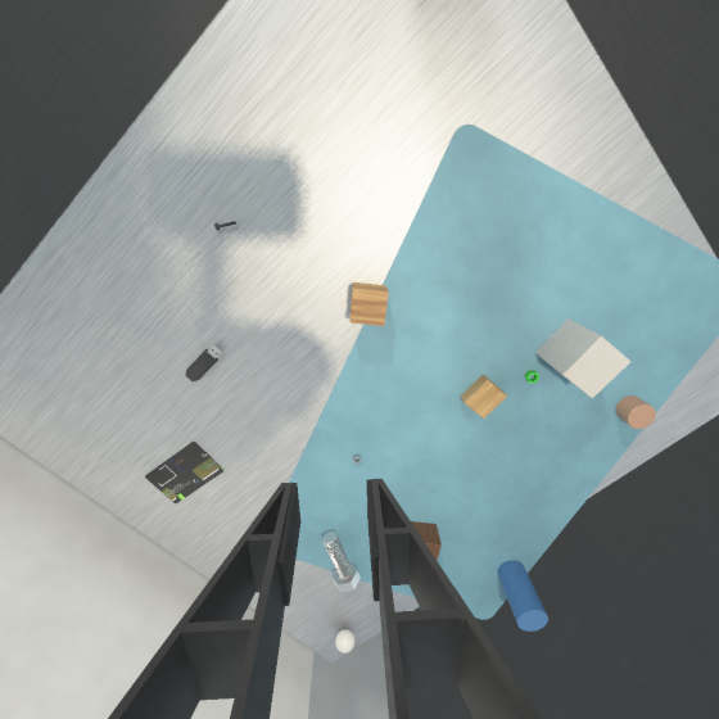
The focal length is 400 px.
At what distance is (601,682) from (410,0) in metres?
2.63

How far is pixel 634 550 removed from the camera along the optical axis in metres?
1.59

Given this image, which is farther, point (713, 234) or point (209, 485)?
point (713, 234)

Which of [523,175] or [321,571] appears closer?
[523,175]

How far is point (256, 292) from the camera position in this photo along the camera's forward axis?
1.371 ft

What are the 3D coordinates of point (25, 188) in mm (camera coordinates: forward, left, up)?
(1098, 916, 469)

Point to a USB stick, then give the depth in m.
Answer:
[203, 362], 0.435 m

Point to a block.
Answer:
(369, 304)

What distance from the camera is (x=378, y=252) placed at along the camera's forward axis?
1.329ft

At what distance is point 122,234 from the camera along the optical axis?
39.6 centimetres

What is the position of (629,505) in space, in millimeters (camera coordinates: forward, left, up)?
(1513, -1020, -550)

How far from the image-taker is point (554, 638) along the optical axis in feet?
5.82

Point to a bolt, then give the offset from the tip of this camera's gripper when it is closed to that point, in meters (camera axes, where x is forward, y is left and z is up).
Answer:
[342, 565], offset (0.394, 0.014, -0.223)

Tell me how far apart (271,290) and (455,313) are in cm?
19.5

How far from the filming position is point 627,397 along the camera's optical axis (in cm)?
46.3

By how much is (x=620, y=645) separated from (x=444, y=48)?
2.38 metres

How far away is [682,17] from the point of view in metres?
0.98

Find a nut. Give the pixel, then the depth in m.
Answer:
(532, 372), 0.446 m

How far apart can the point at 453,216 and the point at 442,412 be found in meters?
0.22

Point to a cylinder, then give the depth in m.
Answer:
[636, 412], 0.445 m

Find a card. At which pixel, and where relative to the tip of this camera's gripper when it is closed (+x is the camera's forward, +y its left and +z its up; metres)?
(184,473), offset (0.369, 0.208, -0.096)

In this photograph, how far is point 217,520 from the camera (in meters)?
0.52
